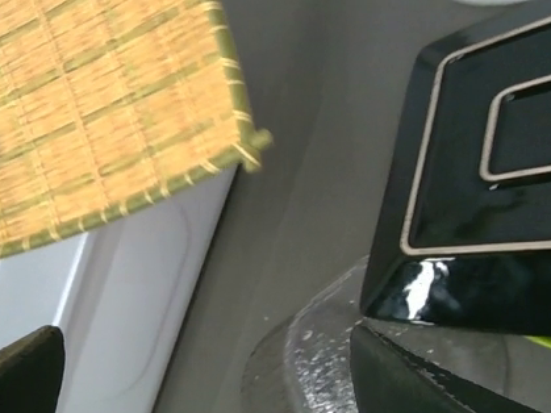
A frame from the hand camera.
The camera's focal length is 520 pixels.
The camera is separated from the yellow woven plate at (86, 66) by 30 cm.
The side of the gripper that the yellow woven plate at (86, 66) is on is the left.
